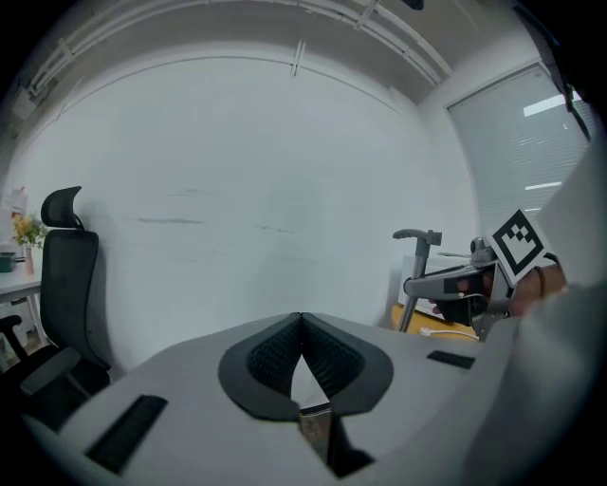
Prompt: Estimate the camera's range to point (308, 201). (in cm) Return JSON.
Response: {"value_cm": 53.4}

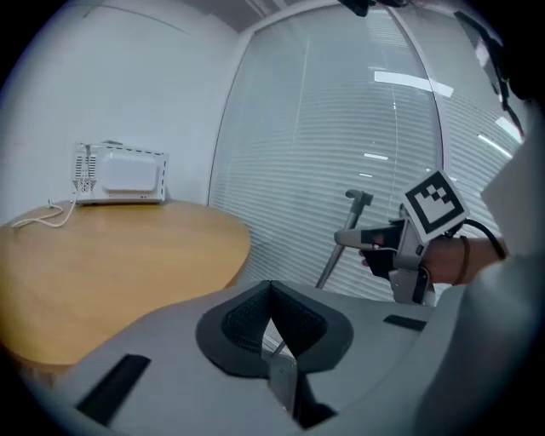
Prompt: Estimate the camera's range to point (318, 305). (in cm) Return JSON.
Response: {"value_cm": 6.5}

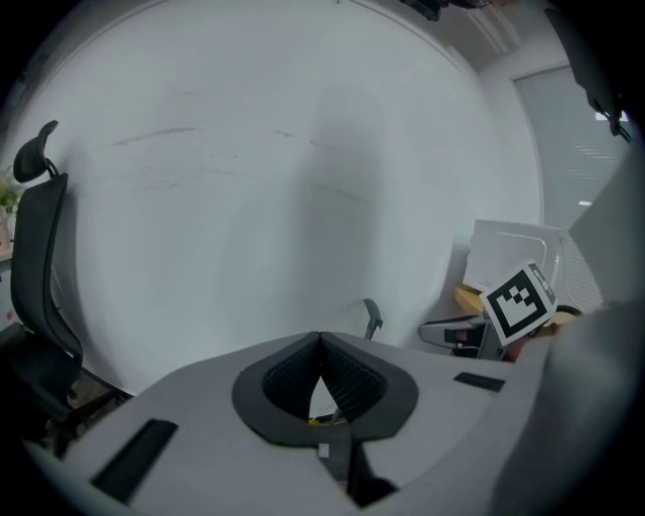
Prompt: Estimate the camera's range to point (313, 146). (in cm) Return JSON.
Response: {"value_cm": 29.7}

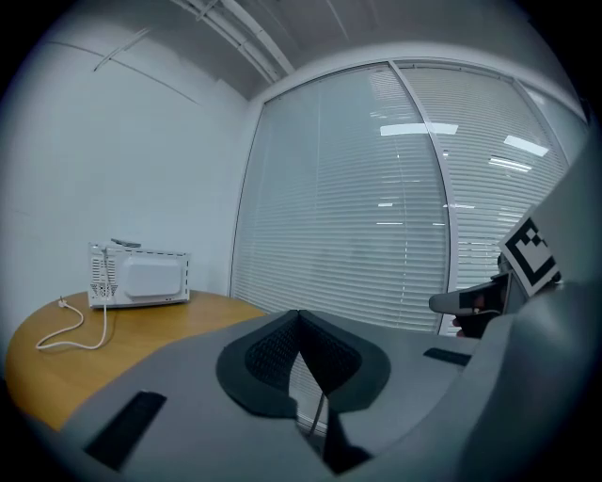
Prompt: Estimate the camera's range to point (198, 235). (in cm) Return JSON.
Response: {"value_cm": 79.5}

